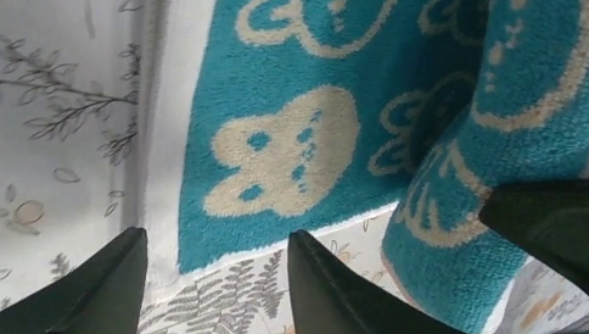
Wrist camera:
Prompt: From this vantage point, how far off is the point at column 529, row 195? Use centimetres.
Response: 14.3 centimetres

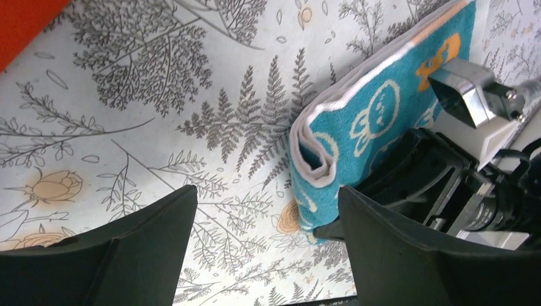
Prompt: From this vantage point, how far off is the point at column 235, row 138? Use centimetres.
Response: 17.3 centimetres

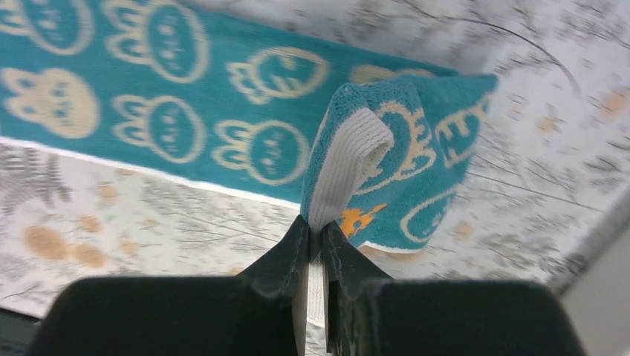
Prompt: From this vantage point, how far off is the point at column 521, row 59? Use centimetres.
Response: 20.3 centimetres

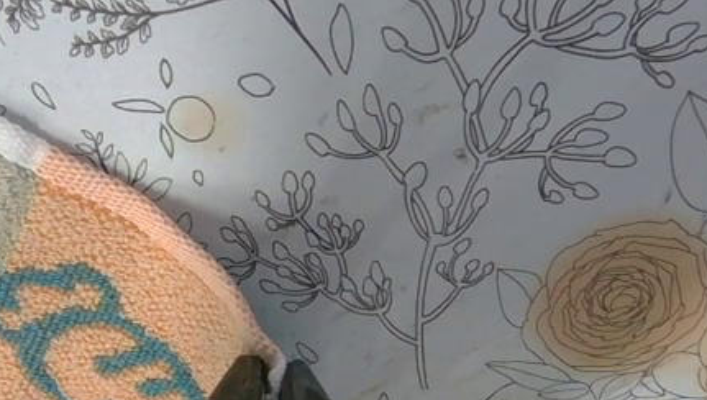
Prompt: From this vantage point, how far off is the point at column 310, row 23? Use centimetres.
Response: 12.6 centimetres

